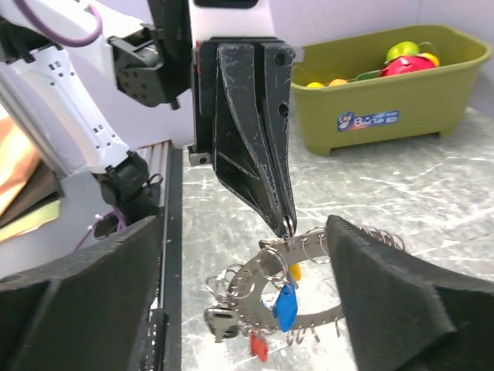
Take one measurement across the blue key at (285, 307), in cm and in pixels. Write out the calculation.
Actual size ≈ 1.6 cm
Opposite edges: (273, 307), (297, 307)
Size in the image = 297 - 273 = 24 px
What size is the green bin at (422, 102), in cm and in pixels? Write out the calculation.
Actual size ≈ 33.4 cm
Opposite edges: (294, 102), (478, 72)
Size in the image = sqrt((478 - 294)^2 + (102 - 72)^2) = 186 px
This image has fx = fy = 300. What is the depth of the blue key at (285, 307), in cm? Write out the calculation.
Distance from the camera = focal length * actual size / size in the image = 300 * 1.6 / 24 = 20.0 cm
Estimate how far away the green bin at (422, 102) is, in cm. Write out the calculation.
Distance from the camera = focal length * actual size / size in the image = 300 * 33.4 / 186 = 53.9 cm
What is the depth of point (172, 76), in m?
0.296
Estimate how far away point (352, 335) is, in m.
0.112
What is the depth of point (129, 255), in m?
0.112
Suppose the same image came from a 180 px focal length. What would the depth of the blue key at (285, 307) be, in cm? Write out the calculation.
Distance from the camera = focal length * actual size / size in the image = 180 * 1.6 / 24 = 12.0 cm
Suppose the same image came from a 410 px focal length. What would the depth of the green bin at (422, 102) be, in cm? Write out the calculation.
Distance from the camera = focal length * actual size / size in the image = 410 * 33.4 / 186 = 73.6 cm
